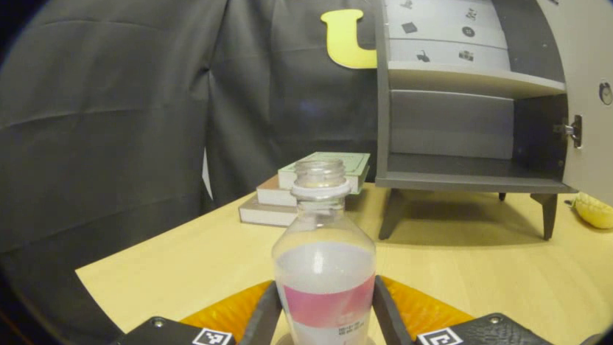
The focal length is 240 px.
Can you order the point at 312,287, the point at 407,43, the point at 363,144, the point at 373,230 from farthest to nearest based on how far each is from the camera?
the point at 363,144 → the point at 407,43 → the point at 373,230 → the point at 312,287

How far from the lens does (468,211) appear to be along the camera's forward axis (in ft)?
1.569

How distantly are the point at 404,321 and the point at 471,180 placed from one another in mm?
338

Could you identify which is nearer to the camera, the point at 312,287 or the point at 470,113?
the point at 312,287

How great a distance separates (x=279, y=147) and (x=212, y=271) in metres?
0.697

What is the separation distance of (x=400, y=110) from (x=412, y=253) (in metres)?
0.403

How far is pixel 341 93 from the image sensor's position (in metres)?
0.807

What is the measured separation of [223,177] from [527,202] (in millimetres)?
1206

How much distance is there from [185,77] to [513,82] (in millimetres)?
1077

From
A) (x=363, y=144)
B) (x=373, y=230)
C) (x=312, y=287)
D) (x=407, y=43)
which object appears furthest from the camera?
(x=363, y=144)

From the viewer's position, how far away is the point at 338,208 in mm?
124

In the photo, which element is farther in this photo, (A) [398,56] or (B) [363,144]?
(B) [363,144]

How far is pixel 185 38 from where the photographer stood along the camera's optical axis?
765 millimetres

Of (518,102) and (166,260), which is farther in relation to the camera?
(518,102)

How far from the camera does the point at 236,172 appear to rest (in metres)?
1.050

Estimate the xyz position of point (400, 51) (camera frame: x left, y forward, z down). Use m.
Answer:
(-0.259, 0.545, -0.391)

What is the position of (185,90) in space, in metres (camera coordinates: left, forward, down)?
(0.515, 0.835, -0.380)

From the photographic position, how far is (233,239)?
1.419ft

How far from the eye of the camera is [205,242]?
412mm

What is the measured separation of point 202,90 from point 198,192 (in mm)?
507

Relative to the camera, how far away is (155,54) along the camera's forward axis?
659mm

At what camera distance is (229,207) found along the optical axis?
0.605 metres

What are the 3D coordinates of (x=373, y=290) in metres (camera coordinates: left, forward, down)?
(-0.038, 0.121, 0.082)
